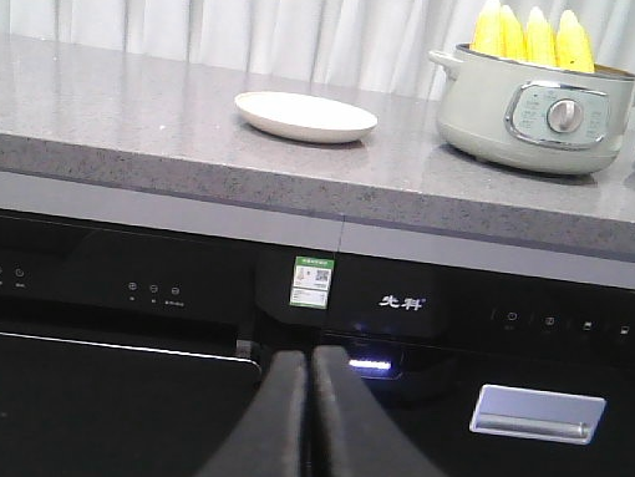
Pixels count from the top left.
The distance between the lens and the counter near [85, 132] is 0.681 meters.
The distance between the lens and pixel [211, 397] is 0.774 meters.
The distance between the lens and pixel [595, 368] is 0.780 meters.
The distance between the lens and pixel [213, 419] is 0.788 meters.
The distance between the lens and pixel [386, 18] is 1.210 meters.
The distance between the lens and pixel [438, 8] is 1.200 meters.
